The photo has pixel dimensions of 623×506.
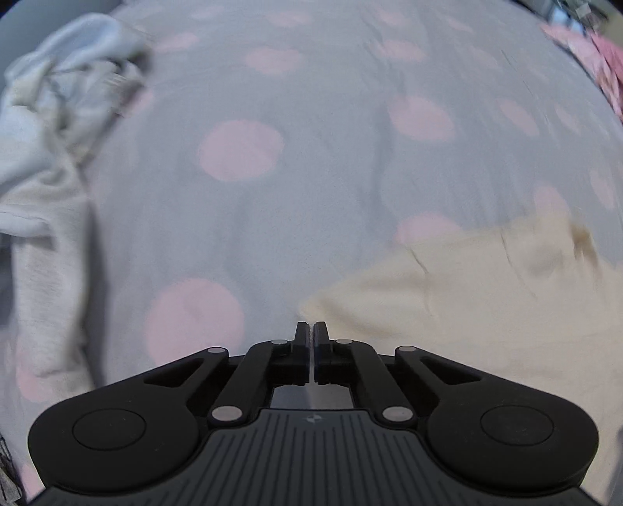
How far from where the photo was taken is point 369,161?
230 millimetres

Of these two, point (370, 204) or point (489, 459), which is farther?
point (370, 204)

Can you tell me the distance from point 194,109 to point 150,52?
206 mm

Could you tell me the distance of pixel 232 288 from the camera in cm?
18.9

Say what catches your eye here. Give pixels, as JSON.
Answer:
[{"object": "crumpled pale garment", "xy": [51, 136]}]

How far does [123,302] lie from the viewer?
179mm

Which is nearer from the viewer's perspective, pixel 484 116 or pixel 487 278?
pixel 487 278

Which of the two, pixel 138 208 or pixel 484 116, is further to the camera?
pixel 484 116

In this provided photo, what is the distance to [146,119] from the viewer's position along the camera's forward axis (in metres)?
0.240

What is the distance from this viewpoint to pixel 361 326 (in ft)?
0.607

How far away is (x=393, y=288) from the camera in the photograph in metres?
0.195

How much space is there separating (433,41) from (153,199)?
1.495 feet

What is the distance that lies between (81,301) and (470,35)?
68.5cm

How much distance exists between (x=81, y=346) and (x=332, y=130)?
26.8cm

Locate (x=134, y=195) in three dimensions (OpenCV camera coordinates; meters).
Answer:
(-0.152, -0.055, 0.209)

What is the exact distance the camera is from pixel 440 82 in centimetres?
28.6

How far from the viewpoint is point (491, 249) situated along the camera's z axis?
0.684 ft

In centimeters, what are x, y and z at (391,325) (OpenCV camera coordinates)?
(5.2, 4.4, 18.6)
